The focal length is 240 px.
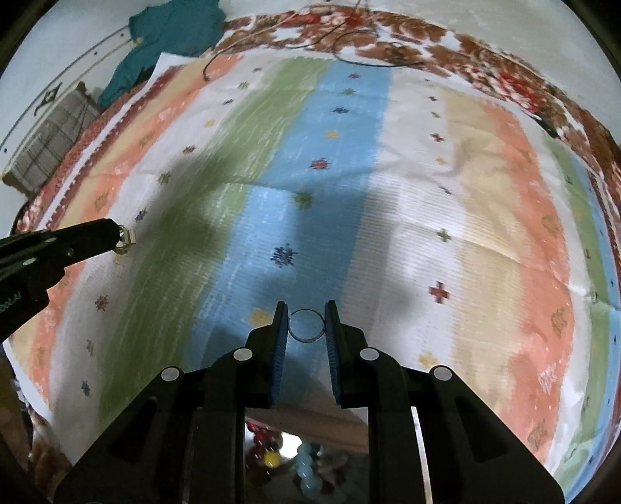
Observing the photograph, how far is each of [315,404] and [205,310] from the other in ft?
0.400

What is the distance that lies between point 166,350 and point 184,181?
19.4 centimetres

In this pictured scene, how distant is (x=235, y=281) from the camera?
20.3cm

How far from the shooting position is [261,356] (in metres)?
0.080

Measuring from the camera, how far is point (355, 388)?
68mm

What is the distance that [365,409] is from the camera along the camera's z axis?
15.6 centimetres

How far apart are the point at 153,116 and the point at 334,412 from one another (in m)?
0.558

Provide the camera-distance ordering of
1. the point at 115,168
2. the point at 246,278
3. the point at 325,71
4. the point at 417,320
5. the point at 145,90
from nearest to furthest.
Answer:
the point at 417,320
the point at 246,278
the point at 115,168
the point at 325,71
the point at 145,90

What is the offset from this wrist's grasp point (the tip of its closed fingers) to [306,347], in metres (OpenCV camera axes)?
(-0.004, 0.038, 0.050)

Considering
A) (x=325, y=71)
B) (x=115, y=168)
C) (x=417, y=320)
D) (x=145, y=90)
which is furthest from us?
(x=145, y=90)

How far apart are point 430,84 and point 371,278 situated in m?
0.424

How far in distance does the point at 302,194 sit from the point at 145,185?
219 mm

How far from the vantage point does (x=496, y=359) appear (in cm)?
15.5

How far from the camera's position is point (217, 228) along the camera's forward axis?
0.224 meters

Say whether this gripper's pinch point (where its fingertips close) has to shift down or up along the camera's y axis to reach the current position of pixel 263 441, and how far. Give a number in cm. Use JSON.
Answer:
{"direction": "down", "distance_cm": 10.7}

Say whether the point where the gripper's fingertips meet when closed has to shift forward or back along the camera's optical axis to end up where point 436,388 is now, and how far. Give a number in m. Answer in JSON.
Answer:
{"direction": "back", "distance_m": 0.070}

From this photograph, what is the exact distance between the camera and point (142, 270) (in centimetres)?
20.7

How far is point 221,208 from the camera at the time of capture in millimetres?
233

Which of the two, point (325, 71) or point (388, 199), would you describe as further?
point (325, 71)

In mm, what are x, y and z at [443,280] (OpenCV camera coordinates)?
(119, 24, 188)

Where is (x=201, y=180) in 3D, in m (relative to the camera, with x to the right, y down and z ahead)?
(-0.128, -0.086, 0.254)

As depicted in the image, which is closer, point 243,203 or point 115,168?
point 243,203

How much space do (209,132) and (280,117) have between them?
105mm

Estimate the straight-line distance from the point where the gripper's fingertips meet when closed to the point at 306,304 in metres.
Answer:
0.064

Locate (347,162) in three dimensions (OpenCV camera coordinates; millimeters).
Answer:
(41, -102, 251)

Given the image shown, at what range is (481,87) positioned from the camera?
0.347 meters

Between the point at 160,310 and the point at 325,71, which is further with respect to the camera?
the point at 325,71
